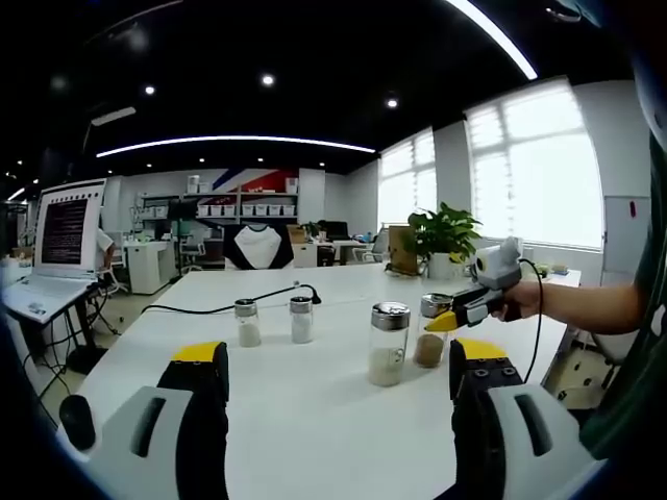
real distance the point at (x=472, y=130) to the point at (x=171, y=354): 3.290 meters
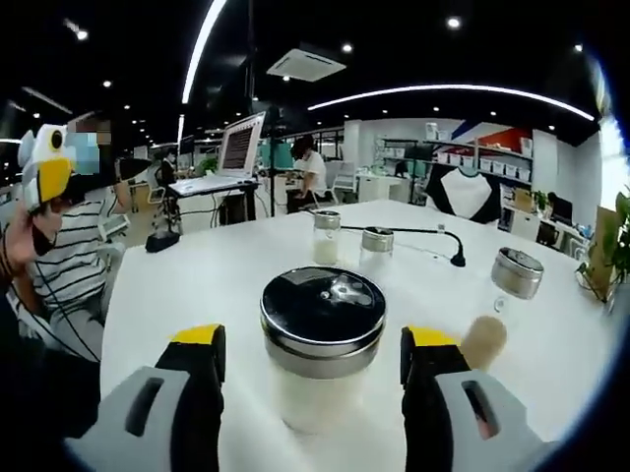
real distance the point at (x=181, y=274) to the point at (x=363, y=154): 6.242 meters
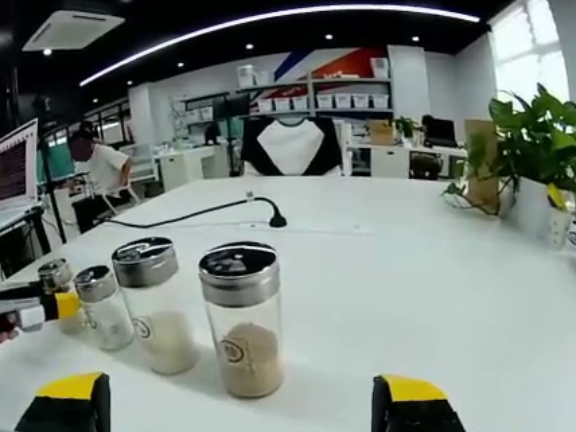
real distance the point at (x=400, y=408) to the point at (x=373, y=58): 5.444 meters
